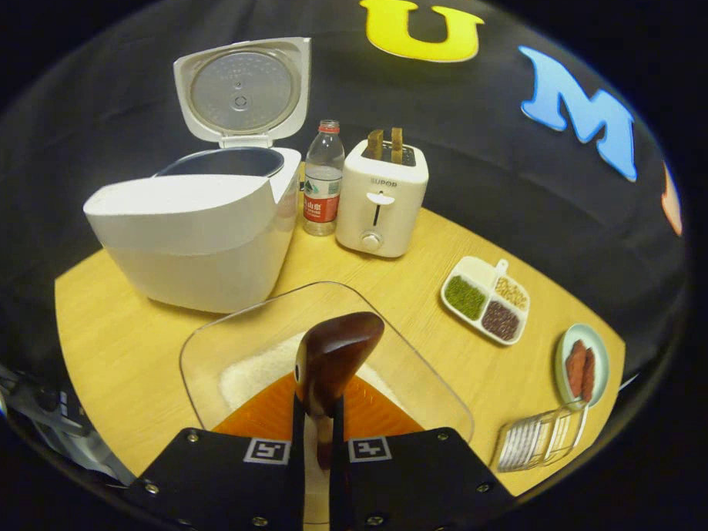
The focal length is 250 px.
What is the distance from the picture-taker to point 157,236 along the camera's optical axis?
154 mm

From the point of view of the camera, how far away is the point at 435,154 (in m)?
0.518

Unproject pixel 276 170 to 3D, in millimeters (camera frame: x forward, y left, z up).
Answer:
(278, 93, 136)

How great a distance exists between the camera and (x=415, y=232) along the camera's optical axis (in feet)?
1.571

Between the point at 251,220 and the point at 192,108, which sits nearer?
the point at 251,220

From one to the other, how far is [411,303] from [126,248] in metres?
0.359

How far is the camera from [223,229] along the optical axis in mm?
165

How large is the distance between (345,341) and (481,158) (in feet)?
1.904

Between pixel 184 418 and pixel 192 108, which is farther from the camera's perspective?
pixel 192 108

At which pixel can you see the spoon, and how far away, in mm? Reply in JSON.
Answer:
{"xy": [333, 357], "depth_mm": 78}

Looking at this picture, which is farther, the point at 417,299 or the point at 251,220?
the point at 417,299

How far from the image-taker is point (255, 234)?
0.194 meters

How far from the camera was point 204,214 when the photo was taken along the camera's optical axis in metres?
0.146

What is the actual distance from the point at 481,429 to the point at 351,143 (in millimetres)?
733

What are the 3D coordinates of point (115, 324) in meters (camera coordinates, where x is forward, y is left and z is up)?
(0.219, 0.336, -0.096)

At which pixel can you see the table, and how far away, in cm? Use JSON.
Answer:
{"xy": [115, 351], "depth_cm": 19.0}

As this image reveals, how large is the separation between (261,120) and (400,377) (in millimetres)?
463

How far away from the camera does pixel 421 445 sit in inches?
2.37

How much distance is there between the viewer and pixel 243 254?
19.8 cm
